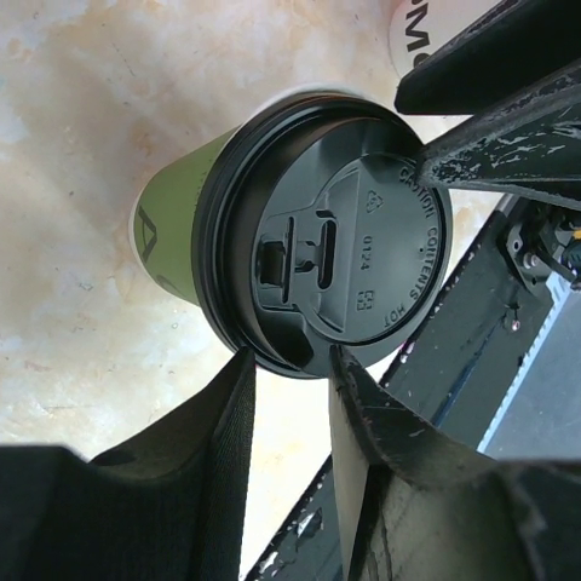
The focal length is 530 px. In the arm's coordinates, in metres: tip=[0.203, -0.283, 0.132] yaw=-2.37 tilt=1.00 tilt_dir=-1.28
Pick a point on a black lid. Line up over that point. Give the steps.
Black lid: at (323, 233)
Going straight down, the gripper lands at: (291, 358)
Error right in the picture ≈ 0.007 m
Error up in the picture ≈ 0.035 m
Picture right, in the arm's axes = (cos(yaw), sin(yaw)) = (cos(-2.37), sin(-2.37)) = (-0.717, -0.697)
Picture up, in the arm's axes = (-sin(yaw), cos(yaw)) = (0.697, -0.717)
Move = error right × picture right + error up × picture up = 0.007 × (-0.717, -0.697) + 0.035 × (0.697, -0.717) = (0.019, -0.030) m
Target = tip + move = (0.203, -0.283) + (0.019, -0.030) = (0.222, -0.313) m
Length of the move = √(0.019² + (-0.030)²) = 0.036 m
Lined up to begin with (within 0.02 m)? 0.036 ≥ 0.02, so no
